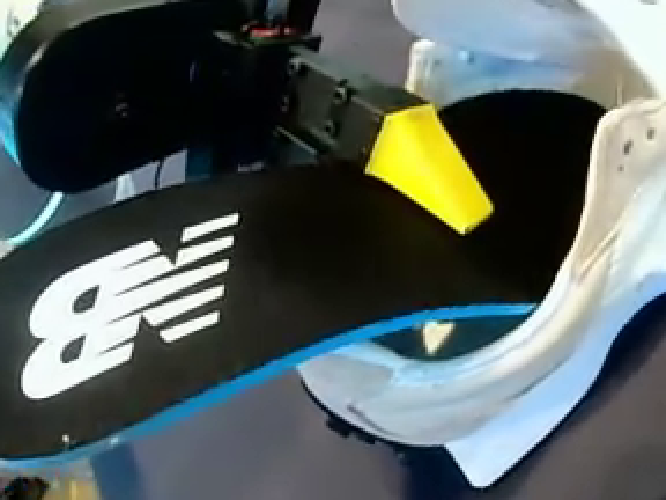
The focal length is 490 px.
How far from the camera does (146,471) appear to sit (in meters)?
0.34

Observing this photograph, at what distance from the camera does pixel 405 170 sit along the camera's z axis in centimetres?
13.6

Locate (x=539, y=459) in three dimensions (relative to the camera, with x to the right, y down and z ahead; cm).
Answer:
(9.0, 8.7, 18.2)

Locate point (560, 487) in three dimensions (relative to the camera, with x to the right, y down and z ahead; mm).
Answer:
(96, 96, 170)

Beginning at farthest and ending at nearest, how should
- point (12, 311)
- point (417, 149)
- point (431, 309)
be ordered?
1. point (417, 149)
2. point (431, 309)
3. point (12, 311)

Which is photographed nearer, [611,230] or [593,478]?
[611,230]

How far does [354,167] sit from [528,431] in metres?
0.13

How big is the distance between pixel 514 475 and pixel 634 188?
135mm

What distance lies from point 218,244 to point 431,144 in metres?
0.07

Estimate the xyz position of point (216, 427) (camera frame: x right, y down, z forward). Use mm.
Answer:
(-82, 118, 311)

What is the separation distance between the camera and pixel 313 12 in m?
0.17

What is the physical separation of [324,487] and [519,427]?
11.8 centimetres

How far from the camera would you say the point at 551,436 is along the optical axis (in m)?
0.18

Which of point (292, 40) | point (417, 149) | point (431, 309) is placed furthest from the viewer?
point (292, 40)

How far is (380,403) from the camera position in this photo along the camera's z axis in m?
0.14

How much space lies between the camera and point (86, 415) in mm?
74

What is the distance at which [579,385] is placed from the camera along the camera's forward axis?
17.6cm

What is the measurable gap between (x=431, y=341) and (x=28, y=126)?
145 mm

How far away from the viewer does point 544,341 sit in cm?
13.3

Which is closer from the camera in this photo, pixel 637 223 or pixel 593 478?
pixel 637 223

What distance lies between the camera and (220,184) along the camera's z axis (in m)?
0.13

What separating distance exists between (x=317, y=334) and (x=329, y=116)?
7.8 centimetres
